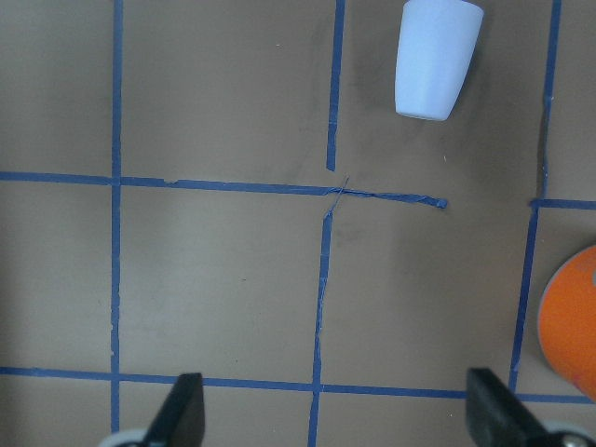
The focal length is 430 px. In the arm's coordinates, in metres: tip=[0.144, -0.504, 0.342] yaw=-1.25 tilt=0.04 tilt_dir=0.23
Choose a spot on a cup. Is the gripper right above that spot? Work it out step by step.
Cup: at (440, 32)
Where the gripper would land: (311, 255)
Offset right in the picture ≈ 0.122 m
Offset up in the picture ≈ 0.219 m
Picture right, in the arm's axes = (cos(yaw), sin(yaw)) = (cos(-1.25), sin(-1.25)) = (0.315, -0.949)
Picture up, in the arm's axes = (-sin(yaw), cos(yaw)) = (0.949, 0.315)
Move = offset right · picture right + offset up · picture up = 0.122 · (0.315, -0.949) + 0.219 · (0.949, 0.315) = (0.246, -0.047) m
Target = tip + move = (0.144, -0.504) + (0.246, -0.047) = (0.390, -0.551) m
Length of the move = √(0.246² + (-0.047)²) = 0.250 m
Lined up (within 0.02 m)? 0.250 ≥ 0.02, so no
